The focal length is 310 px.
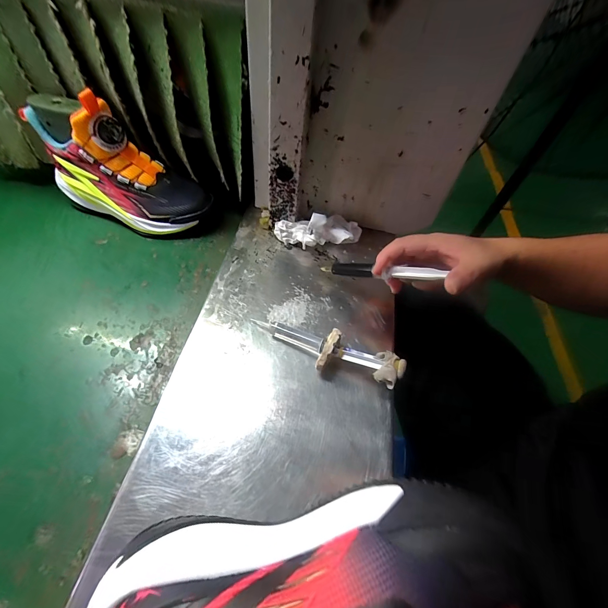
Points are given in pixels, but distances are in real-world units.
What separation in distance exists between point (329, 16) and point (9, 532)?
1.737 ft

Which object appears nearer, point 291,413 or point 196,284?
point 291,413

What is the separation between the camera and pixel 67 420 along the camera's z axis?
31.5cm

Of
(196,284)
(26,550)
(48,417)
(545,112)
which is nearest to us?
(26,550)

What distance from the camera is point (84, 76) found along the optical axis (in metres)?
0.372

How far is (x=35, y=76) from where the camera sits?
38.1 centimetres

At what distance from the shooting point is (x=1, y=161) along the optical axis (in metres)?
0.459

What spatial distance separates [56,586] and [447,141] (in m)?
0.559

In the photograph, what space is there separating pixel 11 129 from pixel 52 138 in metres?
0.078

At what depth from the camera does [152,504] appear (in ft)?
0.850

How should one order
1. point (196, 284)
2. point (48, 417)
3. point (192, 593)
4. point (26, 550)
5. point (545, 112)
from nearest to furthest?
point (192, 593) → point (26, 550) → point (48, 417) → point (196, 284) → point (545, 112)

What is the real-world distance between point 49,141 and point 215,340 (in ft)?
1.155

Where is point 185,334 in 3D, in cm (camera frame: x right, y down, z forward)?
(-14.7, 3.8, 38.4)

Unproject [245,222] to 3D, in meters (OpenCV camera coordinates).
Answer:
(-0.087, -0.121, 0.460)

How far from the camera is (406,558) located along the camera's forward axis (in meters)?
0.165

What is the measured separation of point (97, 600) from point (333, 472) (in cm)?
18.4

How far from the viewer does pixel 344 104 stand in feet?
1.115

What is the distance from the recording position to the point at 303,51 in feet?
0.901

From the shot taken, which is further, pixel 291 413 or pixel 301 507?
pixel 291 413

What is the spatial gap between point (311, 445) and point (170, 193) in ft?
1.233

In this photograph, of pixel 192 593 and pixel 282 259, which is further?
pixel 282 259

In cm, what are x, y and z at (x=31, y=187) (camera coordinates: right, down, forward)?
(-43.0, -18.3, 48.7)

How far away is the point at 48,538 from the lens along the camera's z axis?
26.4 cm
